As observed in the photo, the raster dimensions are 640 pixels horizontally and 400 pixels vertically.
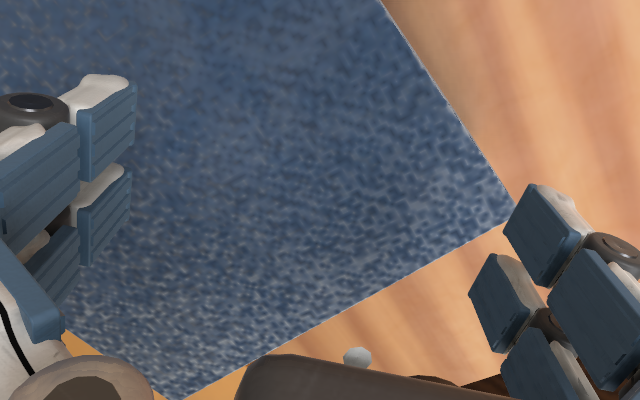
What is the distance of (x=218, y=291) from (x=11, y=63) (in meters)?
0.139

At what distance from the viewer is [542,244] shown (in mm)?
130

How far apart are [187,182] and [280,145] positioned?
0.048 meters

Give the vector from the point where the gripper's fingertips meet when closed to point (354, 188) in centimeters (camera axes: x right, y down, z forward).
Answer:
(1.5, -0.5, 6.2)

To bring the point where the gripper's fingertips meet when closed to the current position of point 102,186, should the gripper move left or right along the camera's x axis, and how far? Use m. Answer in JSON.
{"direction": "left", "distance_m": 0.063}

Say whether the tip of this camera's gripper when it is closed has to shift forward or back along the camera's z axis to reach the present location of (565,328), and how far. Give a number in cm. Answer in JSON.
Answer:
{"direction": "back", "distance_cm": 3.5}

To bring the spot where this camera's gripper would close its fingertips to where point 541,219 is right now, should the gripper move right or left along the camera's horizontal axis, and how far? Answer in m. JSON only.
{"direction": "right", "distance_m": 0.063}

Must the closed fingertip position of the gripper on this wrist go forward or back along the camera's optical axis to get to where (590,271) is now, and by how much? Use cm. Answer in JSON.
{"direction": "back", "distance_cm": 4.0}

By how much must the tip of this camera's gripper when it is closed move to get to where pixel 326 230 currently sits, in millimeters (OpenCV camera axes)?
(2, 15, 74)

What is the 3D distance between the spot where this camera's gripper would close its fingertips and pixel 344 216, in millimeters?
71

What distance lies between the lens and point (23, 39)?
18.2 centimetres

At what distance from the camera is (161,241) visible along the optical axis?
230mm

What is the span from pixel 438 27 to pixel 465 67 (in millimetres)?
29

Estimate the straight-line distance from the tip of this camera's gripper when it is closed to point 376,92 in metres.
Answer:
0.063

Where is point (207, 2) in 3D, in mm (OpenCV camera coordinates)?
(-42, -74, 173)

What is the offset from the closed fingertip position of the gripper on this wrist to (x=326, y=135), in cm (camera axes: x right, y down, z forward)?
(0.2, -2.8, 4.9)

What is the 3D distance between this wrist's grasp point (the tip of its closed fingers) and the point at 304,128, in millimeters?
57

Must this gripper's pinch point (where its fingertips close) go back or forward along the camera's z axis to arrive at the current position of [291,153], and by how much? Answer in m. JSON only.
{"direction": "forward", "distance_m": 0.054}

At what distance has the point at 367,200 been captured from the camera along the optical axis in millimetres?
215

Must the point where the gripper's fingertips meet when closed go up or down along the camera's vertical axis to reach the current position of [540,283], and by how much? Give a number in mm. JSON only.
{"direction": "down", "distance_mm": 23}
